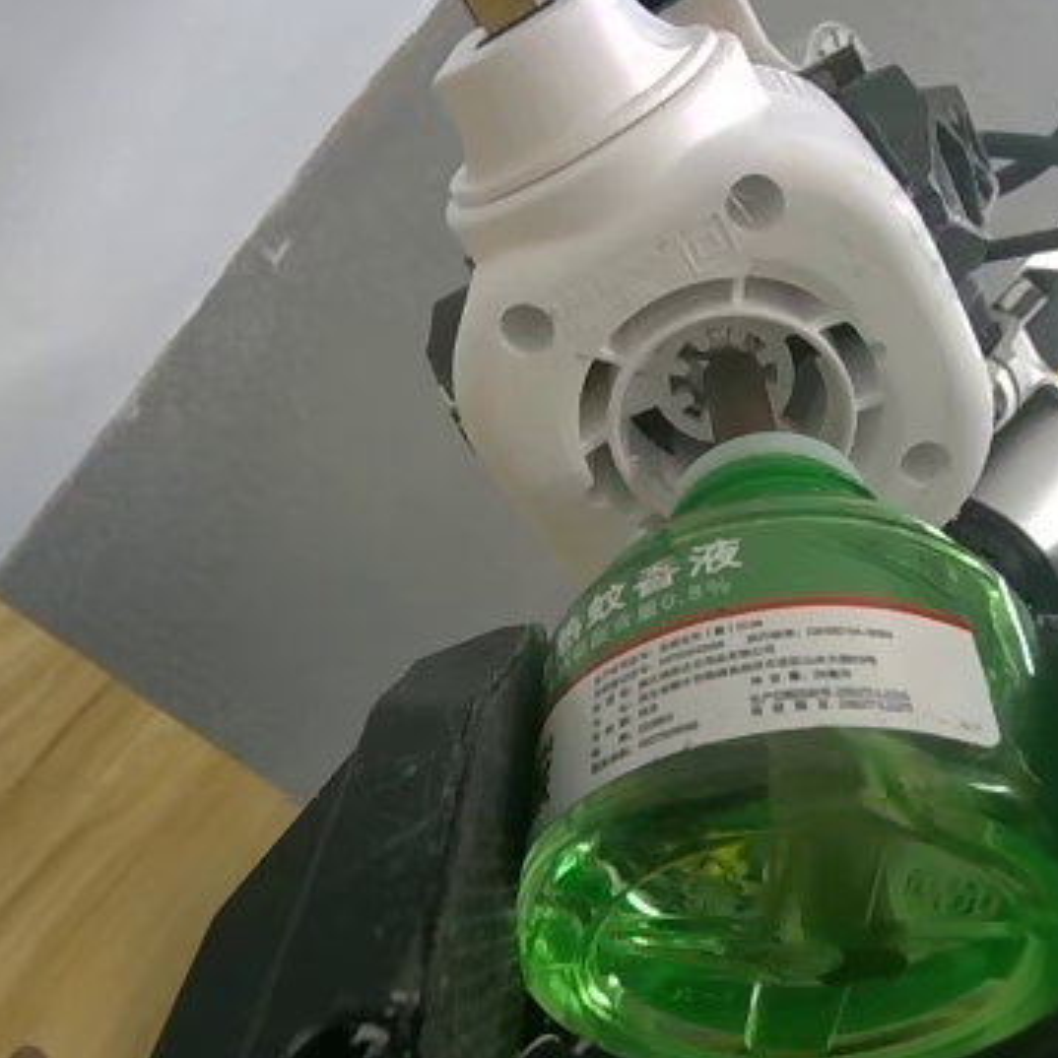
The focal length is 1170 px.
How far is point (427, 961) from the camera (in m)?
0.059
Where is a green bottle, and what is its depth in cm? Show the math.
Position in the image: (790, 796)
Endpoints: (539, 762), (1032, 762)
Size in the image = 1032 - 539 = 493 px
Real size: about 3.4 cm
Depth = focal length * real size / size in the image = 1170 * 3.4 / 493 = 8.1 cm
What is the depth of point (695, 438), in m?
0.133
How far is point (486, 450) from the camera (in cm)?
12.9
